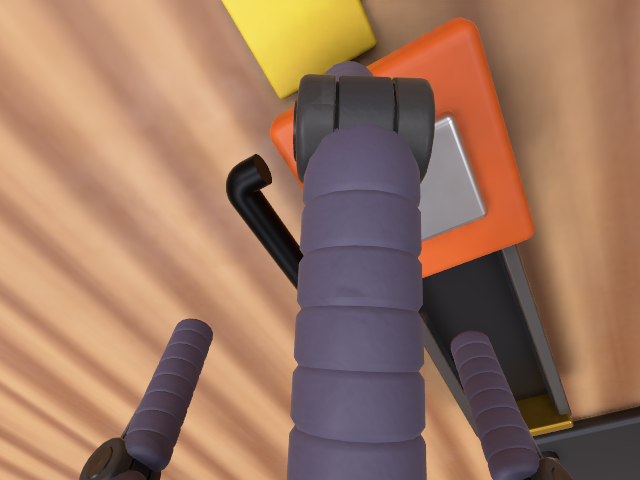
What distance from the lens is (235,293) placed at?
9.86 inches

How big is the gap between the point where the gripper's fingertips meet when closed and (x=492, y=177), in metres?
0.068

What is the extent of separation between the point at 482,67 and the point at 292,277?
10.1 cm

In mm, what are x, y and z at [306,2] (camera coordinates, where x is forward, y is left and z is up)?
(156, 5, 93)

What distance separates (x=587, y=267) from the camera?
231 mm

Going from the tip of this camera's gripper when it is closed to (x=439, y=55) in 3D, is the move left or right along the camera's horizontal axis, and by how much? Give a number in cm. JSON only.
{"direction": "right", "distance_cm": 3.1}

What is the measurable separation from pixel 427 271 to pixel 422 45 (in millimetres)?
89

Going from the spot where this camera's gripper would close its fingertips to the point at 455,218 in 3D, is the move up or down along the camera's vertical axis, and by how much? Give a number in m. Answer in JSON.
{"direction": "up", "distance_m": 0.019}

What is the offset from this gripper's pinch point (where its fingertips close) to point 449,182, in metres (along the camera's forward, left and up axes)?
(0.012, -0.041, 0.031)

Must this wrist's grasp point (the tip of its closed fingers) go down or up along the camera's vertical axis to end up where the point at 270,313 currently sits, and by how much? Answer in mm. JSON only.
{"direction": "down", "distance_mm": 37}

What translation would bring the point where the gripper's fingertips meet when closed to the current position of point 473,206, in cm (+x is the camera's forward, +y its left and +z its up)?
(1.7, -5.2, 2.3)

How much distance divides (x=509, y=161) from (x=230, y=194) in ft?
0.329

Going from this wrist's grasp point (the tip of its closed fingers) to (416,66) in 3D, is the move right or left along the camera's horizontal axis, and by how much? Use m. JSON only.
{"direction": "right", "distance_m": 0.025}

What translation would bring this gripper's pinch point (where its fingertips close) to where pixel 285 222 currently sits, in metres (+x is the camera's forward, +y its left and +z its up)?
(0.089, 0.024, 0.020)

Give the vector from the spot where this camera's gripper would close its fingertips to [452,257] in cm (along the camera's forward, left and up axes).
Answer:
(3.6, -5.0, 0.4)

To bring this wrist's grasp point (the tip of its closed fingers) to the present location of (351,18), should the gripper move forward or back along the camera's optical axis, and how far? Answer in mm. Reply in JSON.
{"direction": "forward", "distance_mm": 28}

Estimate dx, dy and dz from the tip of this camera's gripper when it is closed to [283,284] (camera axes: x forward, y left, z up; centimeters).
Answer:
(11.5, 2.8, -1.7)

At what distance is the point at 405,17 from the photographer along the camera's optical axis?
0.529ft

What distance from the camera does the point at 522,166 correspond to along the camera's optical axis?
0.196 meters

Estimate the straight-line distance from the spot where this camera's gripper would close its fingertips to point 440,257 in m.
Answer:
0.058
